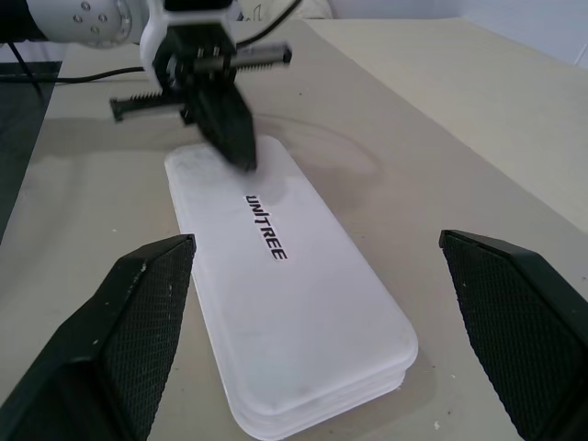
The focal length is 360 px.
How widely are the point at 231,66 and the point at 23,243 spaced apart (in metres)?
0.17

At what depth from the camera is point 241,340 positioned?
0.16m

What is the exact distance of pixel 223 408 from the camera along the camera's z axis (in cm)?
15.6

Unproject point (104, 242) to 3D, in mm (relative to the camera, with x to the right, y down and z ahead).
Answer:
(-118, 14, 232)

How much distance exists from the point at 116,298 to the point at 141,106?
18.6 cm

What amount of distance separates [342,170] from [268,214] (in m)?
0.11

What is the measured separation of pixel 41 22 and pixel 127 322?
0.30 meters

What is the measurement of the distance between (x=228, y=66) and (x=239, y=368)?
0.17 meters

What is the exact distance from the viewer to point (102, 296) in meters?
0.07

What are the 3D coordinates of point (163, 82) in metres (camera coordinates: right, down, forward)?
(-0.080, -0.088, 0.230)

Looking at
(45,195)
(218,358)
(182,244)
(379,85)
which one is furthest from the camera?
(379,85)

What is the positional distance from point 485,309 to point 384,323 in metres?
0.09

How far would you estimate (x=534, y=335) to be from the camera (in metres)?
0.07

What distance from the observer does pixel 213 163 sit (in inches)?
10.03

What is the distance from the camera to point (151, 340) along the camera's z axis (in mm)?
71

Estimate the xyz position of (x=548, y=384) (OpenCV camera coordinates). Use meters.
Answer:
(0.045, 0.028, 0.062)

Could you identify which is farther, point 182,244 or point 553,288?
point 182,244

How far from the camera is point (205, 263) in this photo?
190 millimetres

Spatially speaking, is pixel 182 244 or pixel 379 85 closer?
pixel 182 244

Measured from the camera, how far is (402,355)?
0.16m

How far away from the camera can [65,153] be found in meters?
0.30

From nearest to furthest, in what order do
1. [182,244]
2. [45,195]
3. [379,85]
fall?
[182,244] → [45,195] → [379,85]

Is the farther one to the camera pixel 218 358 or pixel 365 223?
pixel 365 223
